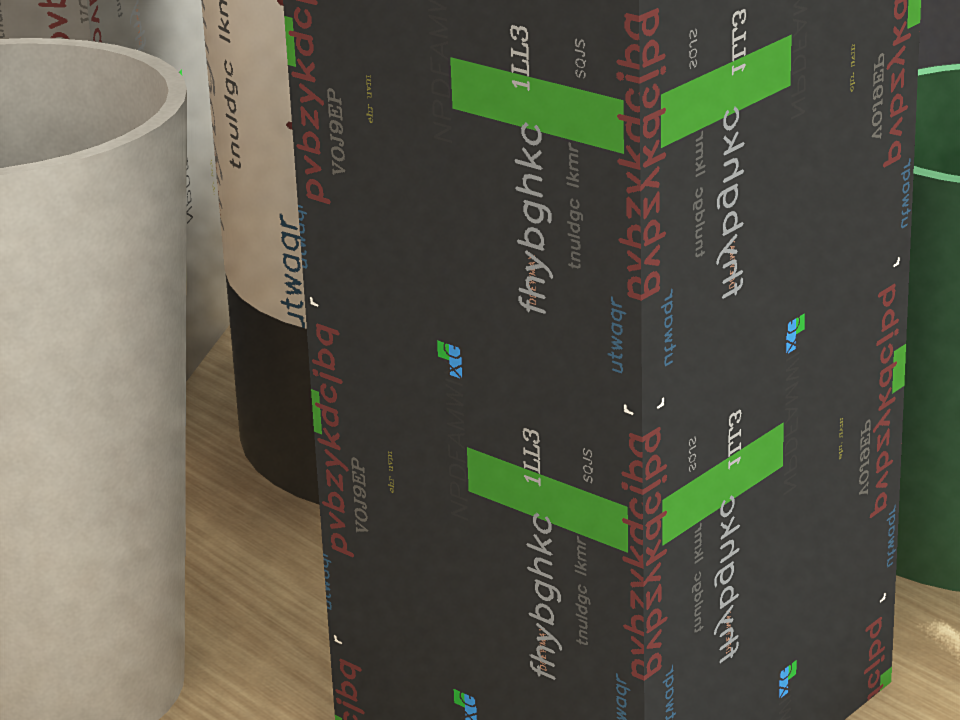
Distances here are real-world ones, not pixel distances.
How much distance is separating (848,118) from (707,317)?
4.1 cm

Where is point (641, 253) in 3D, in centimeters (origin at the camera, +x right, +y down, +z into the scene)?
(2.3, -1.5, 34.7)

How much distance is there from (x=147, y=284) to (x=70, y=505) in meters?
0.039

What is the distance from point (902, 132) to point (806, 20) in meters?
0.038

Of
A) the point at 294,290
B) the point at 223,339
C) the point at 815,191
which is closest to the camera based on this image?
the point at 815,191

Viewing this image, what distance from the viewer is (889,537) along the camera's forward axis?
42.7 centimetres

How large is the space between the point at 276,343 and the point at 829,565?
0.451 ft

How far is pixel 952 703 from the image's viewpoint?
0.437 meters

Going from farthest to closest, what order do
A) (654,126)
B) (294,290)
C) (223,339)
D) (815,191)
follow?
(223,339) > (294,290) > (815,191) > (654,126)

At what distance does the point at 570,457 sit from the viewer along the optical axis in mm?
370

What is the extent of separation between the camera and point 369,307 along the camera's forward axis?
389 millimetres

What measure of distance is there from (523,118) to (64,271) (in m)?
0.081

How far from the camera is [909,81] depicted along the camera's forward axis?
1.283ft

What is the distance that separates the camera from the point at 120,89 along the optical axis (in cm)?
42.6

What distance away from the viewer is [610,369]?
358 mm

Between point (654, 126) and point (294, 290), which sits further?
point (294, 290)

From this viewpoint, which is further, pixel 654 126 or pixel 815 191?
pixel 815 191

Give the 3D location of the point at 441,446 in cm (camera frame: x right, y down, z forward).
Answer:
(-0.6, 1.4, 38.9)

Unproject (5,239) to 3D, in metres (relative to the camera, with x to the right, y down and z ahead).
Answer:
(-0.073, -0.018, 0.379)

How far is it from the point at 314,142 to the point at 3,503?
0.261ft

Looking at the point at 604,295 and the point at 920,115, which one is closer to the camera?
the point at 604,295

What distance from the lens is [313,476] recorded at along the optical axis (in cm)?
50.7

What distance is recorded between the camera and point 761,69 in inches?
14.08
